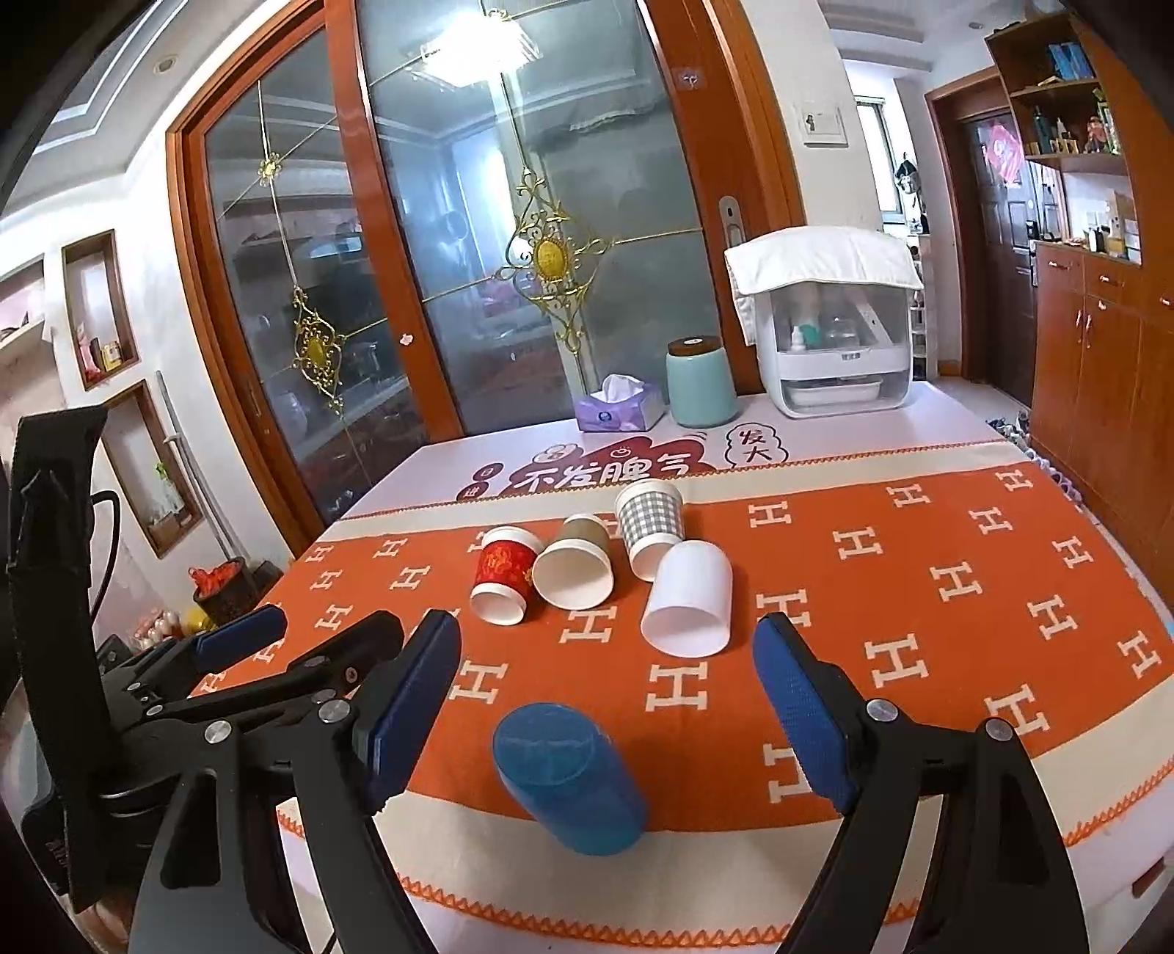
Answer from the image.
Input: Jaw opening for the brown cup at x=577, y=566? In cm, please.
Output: Roughly 7.4 centimeters
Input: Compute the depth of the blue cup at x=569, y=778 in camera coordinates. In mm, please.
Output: Roughly 179 millimeters
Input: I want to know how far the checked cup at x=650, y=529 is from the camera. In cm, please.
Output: Roughly 42.4 centimeters
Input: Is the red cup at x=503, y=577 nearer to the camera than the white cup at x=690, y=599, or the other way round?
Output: The white cup
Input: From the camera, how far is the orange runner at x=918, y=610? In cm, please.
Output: Roughly 31.6 centimeters
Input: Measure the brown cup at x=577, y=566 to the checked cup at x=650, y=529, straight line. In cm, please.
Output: Roughly 7.7 centimeters
